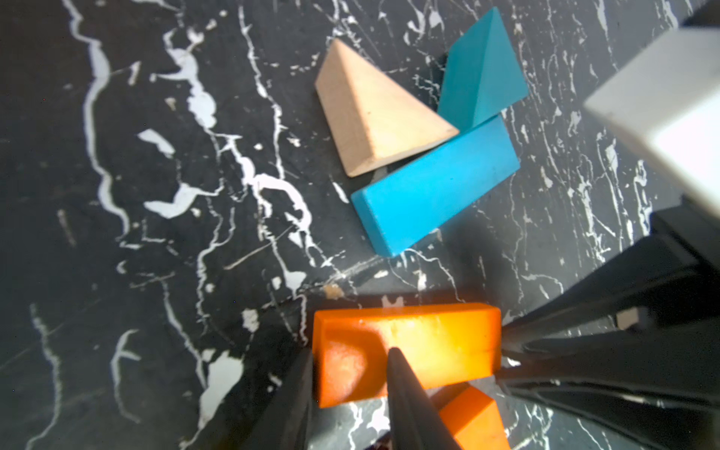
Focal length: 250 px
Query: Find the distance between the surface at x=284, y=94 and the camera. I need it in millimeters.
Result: Around 106 millimeters.
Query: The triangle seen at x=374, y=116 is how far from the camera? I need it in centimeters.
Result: Around 8.7 centimeters.
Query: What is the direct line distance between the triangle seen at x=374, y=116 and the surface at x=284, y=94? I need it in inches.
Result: Close to 1.7 inches.
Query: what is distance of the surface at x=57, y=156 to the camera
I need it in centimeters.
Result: I'd say 7.9 centimeters.
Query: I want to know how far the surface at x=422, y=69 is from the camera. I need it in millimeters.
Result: Maybe 132 millimeters.
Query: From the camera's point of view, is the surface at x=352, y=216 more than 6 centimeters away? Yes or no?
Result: yes
